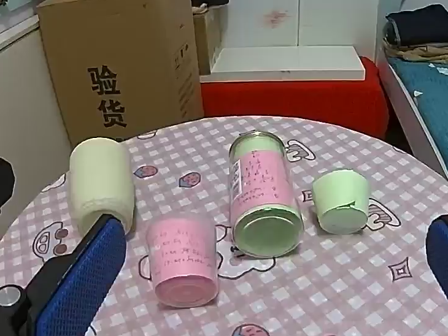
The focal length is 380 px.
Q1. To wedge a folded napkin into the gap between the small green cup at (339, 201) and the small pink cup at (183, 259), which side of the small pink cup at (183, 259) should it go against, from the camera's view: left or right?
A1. right

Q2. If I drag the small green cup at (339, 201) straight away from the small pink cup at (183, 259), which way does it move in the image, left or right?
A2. right

